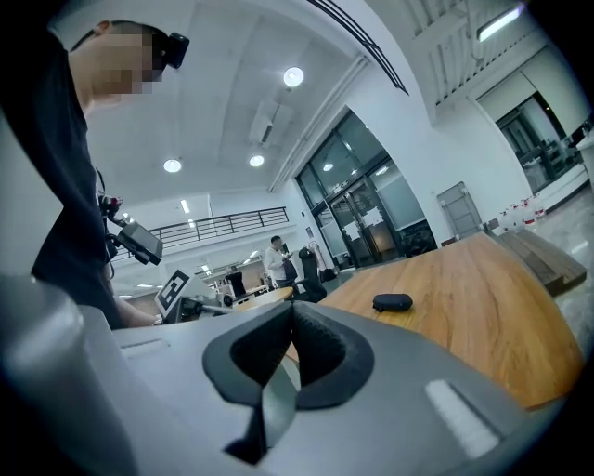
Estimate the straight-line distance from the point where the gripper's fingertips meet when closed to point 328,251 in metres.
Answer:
4.87

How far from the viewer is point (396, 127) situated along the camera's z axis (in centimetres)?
213.9

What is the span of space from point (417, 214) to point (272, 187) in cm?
481.3

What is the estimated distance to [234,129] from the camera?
317.9 centimetres

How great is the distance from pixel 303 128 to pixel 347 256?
4.15 m

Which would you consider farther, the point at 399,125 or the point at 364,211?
the point at 364,211

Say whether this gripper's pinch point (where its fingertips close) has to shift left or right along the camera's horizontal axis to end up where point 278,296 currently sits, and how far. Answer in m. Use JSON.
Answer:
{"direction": "left", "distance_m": 0.164}

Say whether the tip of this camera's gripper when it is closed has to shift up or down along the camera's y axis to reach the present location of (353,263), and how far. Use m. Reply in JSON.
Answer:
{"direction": "down", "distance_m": 0.895}

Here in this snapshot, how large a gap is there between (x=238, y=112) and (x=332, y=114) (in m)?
2.50

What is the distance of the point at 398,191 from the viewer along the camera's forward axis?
2.79 m

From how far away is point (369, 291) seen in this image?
2.093 ft

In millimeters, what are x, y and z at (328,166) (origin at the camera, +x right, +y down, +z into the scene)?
(1085, -2112, 4169)

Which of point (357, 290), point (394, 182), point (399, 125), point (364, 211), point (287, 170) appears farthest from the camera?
point (287, 170)

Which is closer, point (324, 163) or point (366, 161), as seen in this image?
point (366, 161)

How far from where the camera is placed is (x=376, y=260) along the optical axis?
3.62 m

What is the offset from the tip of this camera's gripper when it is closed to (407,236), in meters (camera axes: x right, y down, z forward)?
(2.589, 0.020, 2.575)

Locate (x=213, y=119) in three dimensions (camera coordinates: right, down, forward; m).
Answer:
(-1.994, -2.839, 2.653)

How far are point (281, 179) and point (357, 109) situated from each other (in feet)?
11.28

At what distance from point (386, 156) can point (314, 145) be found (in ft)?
7.04

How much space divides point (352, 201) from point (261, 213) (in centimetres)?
320.2

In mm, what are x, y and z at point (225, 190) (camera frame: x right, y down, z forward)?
(-2418, -1539, 4621)

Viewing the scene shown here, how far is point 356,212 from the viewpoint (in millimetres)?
3821

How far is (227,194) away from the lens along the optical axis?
4.73 m

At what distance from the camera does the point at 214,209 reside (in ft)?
14.42

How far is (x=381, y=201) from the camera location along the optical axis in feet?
10.50

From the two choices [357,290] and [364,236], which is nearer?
[357,290]

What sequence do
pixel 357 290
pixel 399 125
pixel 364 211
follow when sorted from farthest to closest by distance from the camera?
pixel 364 211, pixel 399 125, pixel 357 290
